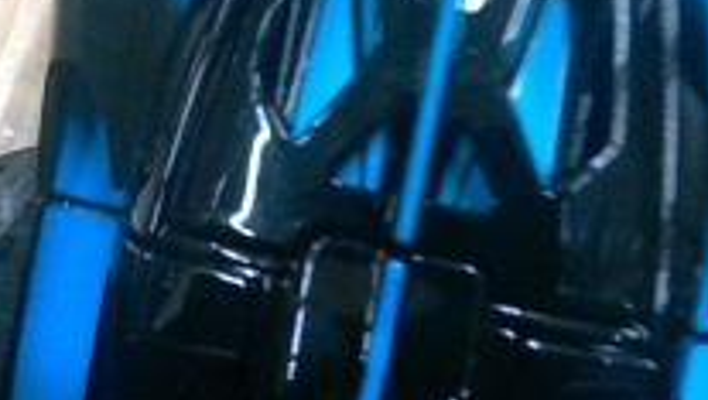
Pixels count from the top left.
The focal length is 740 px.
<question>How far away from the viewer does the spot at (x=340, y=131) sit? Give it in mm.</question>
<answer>About 50mm</answer>
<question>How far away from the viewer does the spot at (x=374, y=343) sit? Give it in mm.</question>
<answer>About 53mm</answer>
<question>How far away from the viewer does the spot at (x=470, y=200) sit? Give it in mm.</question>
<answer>About 51mm</answer>
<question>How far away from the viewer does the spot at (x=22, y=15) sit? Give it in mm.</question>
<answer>About 161mm</answer>
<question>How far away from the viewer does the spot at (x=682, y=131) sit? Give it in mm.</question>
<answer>About 49mm</answer>
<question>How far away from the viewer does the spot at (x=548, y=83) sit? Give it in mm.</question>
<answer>About 49mm</answer>
